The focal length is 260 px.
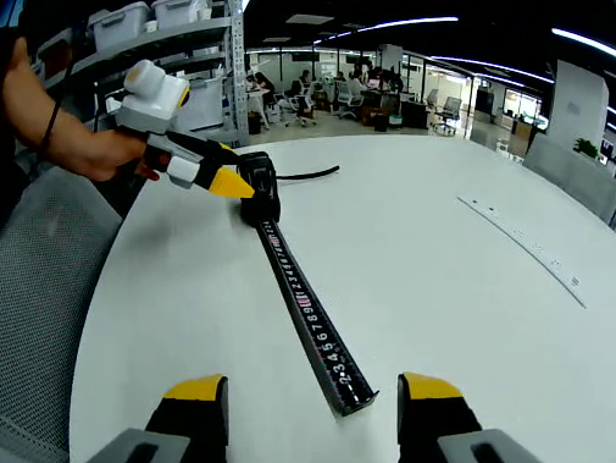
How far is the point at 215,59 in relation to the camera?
1.797m

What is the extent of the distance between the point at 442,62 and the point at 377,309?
7.111m

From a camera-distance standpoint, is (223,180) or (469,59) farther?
(469,59)

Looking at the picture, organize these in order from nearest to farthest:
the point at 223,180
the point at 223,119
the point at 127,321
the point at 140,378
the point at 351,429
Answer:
the point at 351,429
the point at 140,378
the point at 127,321
the point at 223,180
the point at 223,119

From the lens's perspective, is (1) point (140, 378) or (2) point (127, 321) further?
(2) point (127, 321)

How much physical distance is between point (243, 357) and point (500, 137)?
236.40 inches

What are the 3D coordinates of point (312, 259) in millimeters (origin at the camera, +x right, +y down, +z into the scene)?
(5, 30, 274)

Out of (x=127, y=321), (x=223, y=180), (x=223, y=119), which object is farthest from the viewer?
(x=223, y=119)

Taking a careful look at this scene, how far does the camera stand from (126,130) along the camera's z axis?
0.719 ft

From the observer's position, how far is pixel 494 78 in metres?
4.298

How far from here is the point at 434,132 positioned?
4.340m

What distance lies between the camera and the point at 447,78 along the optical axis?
4.802 meters

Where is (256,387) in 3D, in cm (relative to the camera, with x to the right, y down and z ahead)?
(-3.7, 11.0, 15.7)

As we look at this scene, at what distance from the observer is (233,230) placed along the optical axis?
12.89 inches

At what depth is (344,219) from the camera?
34.2 cm

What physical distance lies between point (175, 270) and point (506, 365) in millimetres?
348

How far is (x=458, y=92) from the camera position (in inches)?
188.15

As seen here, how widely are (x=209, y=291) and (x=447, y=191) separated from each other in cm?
42.8

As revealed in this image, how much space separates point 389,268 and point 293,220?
0.143 meters

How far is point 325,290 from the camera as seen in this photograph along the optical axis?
0.777 ft

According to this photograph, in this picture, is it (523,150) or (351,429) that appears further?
(523,150)

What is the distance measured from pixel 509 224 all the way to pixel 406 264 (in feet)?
0.812

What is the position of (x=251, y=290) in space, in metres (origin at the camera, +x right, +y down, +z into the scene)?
(-0.054, 0.055, 0.239)
